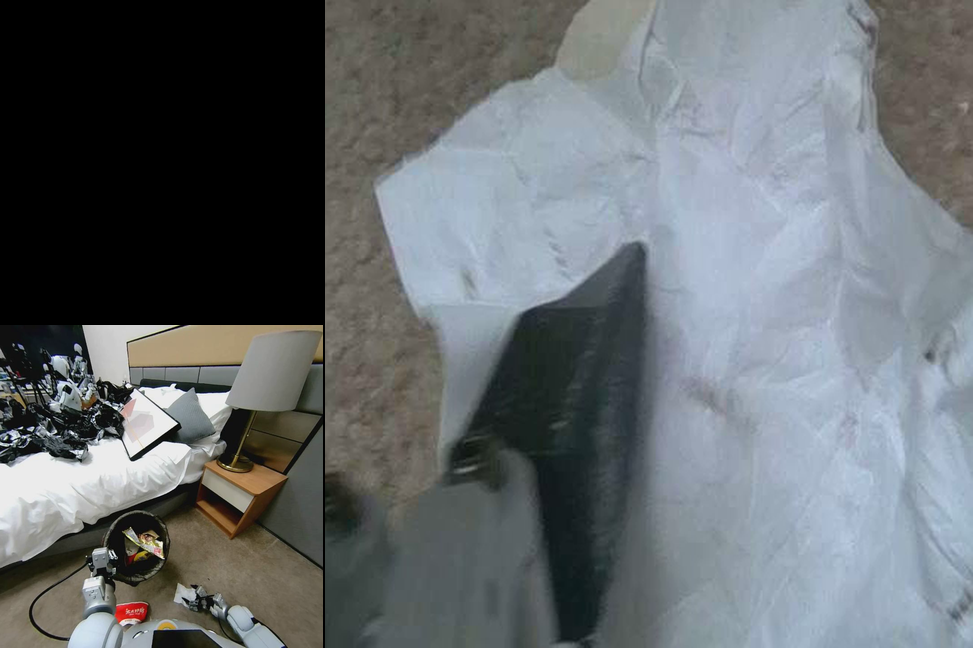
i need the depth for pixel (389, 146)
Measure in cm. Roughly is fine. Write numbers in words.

sixteen centimetres

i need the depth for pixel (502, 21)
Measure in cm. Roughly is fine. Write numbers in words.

sixteen centimetres

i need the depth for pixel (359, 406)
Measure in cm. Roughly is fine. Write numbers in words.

fifteen centimetres

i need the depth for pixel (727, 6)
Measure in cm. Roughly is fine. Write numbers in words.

thirteen centimetres

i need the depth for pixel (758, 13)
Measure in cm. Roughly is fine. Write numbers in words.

thirteen centimetres

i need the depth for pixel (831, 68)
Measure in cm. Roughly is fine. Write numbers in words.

thirteen centimetres

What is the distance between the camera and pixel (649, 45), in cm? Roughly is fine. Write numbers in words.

fourteen centimetres

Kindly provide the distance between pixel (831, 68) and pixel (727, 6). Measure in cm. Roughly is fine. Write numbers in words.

two centimetres

